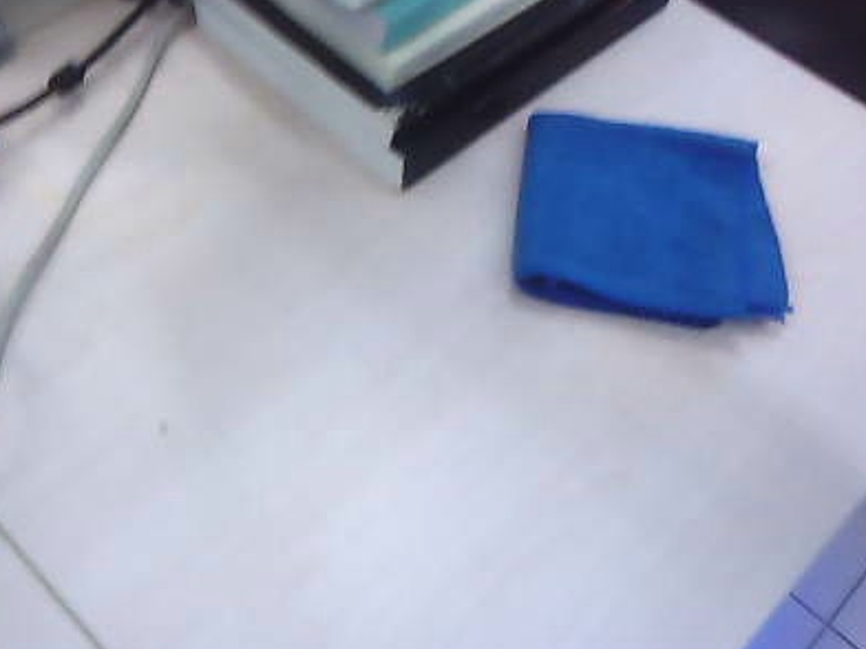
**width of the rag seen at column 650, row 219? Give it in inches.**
6.5

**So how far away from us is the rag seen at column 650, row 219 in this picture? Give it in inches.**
25.3

